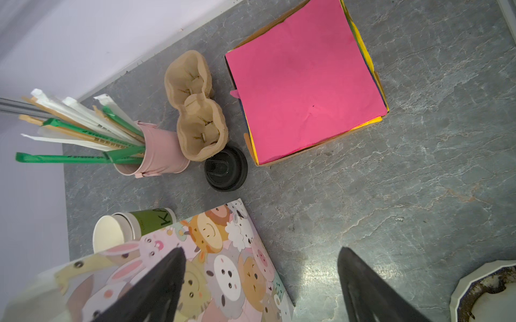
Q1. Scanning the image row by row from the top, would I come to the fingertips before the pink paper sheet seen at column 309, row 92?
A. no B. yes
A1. A

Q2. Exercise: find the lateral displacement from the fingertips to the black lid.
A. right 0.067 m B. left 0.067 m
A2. B

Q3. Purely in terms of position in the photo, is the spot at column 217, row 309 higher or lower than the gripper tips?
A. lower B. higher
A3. A

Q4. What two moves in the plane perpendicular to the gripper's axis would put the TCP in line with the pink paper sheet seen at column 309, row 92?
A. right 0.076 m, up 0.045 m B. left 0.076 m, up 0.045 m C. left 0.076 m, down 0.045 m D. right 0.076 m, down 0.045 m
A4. A

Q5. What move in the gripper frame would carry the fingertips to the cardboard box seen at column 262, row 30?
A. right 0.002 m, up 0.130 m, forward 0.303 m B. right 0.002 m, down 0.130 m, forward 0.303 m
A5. A

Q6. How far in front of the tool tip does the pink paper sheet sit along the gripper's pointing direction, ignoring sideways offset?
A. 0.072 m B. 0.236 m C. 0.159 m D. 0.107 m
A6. B

